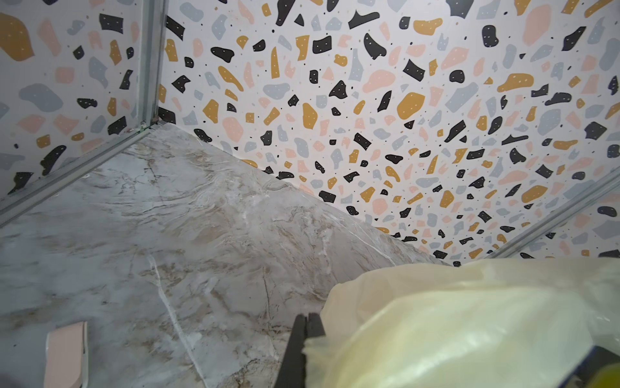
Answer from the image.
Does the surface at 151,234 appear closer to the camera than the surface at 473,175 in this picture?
yes
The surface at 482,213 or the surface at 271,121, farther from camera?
the surface at 482,213
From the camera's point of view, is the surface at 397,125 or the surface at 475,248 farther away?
the surface at 475,248
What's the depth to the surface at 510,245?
0.768 metres
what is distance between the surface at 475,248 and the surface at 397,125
0.564 metres
